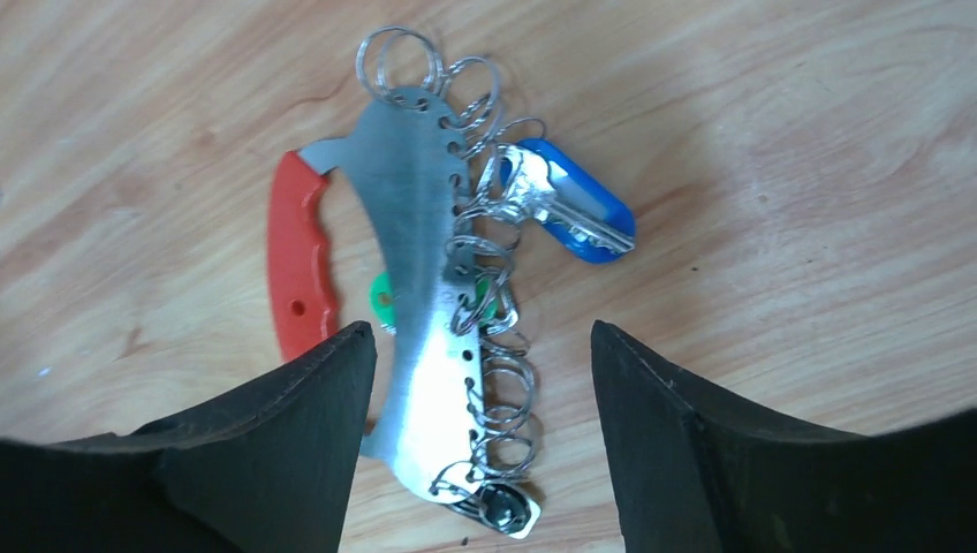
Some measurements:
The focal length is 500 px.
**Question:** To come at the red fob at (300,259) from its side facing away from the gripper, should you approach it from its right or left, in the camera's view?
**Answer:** left

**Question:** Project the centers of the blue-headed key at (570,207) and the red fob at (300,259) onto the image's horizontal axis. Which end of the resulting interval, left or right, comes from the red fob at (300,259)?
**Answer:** left

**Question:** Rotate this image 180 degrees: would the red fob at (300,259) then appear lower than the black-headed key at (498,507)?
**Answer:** yes

